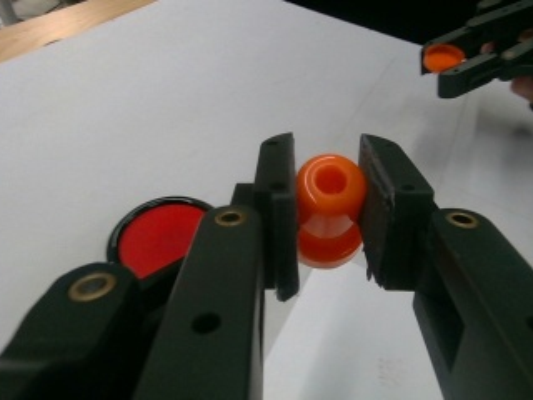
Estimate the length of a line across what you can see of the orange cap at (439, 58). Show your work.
True size ≈ 2.8 cm
Opposite edges: (423, 58), (463, 58)
Apparent size = 463 - 423 = 40 px
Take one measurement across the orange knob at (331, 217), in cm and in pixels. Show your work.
True size ≈ 3.1 cm
Opposite edges: (331, 155), (331, 267)
Apparent size = 267 - 155 = 112 px
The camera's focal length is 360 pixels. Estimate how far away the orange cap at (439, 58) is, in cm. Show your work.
Distance from the camera = focal length * true size / apparent size = 360 * 2.8 / 40 = 25.2 cm
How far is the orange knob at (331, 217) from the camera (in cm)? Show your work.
Distance from the camera = focal length * true size / apparent size = 360 * 3.1 / 112 = 10.0 cm
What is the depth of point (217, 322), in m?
0.05
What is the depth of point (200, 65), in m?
0.36
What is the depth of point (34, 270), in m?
0.20
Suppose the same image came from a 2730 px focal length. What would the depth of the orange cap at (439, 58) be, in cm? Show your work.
Distance from the camera = focal length * true size / apparent size = 2730 * 2.8 / 40 = 191.1 cm
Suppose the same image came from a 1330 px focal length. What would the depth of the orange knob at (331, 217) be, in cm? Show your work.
Distance from the camera = focal length * true size / apparent size = 1330 * 3.1 / 112 = 36.8 cm
